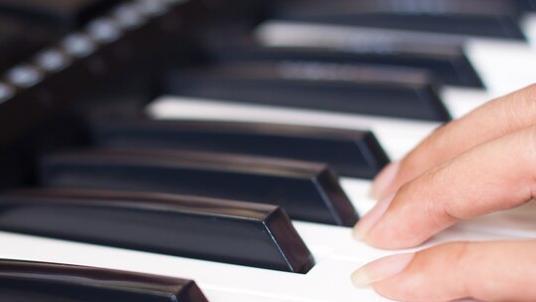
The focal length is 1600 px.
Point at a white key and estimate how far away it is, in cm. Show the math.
Pixel: (289, 116)
Endpoints: (151, 104), (428, 134)
Size in the image = sqrt((428 - 151)^2 + (134 - 104)^2) = 279 px
Physical size: about 8.7 cm
Distance from the camera = focal length * physical size / size in the image = 1600 * 8.7 / 279 = 49.9 cm
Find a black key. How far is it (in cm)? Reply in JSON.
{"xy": [154, 225], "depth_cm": 41.8}
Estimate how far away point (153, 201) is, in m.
0.42
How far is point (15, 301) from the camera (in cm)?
39.2
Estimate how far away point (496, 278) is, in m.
0.38
